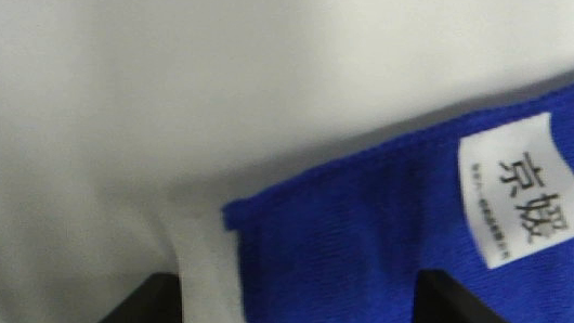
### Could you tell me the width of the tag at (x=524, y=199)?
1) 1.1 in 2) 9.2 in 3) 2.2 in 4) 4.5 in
1) 1.1 in

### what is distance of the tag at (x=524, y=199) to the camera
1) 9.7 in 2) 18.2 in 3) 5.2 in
3) 5.2 in

